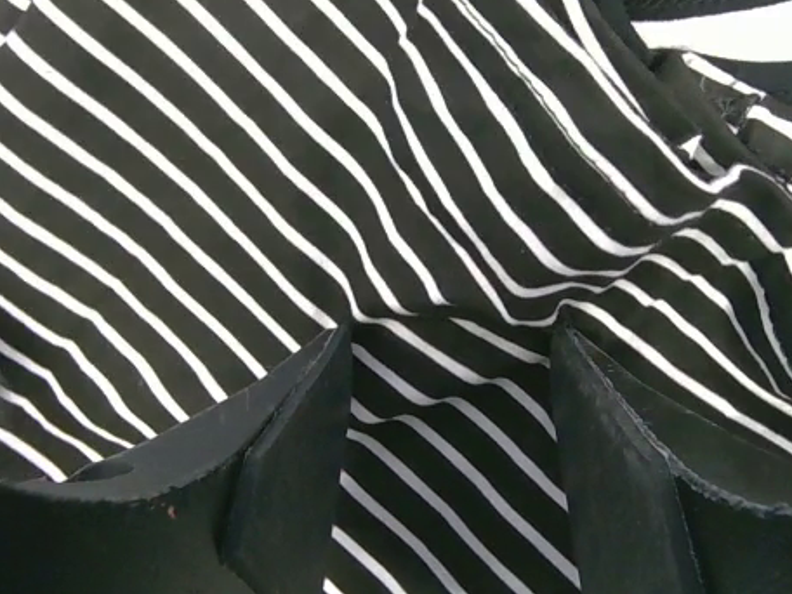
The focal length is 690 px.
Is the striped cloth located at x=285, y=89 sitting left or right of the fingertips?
Left
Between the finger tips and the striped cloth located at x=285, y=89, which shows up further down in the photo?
The finger tips
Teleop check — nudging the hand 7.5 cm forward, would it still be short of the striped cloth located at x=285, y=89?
Nope
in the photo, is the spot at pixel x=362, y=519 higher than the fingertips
Nope
